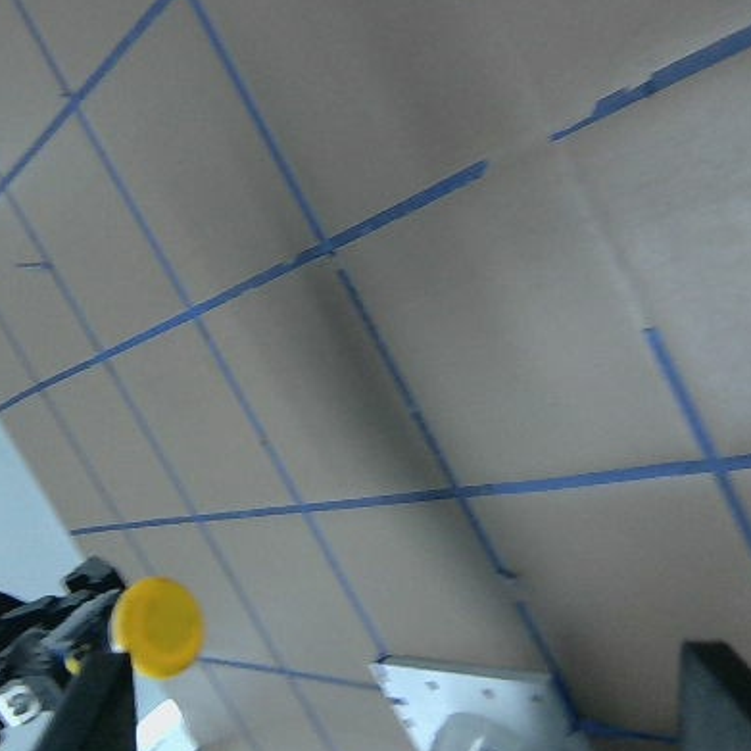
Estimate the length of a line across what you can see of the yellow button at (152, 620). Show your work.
Physical size ~ 4.5 cm
Edges: (124, 592), (193, 661)
Apparent size = sqrt((193 - 124)**2 + (661 - 592)**2) = 98 px
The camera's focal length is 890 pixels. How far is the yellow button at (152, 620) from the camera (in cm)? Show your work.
Distance = focal length * physical size / apparent size = 890 * 4.5 / 98 = 40.9 cm
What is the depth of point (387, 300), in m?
0.721
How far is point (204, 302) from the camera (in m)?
0.905
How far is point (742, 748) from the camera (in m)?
0.122
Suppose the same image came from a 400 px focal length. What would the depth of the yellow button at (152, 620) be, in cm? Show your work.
Distance = focal length * physical size / apparent size = 400 * 4.5 / 98 = 18.4 cm
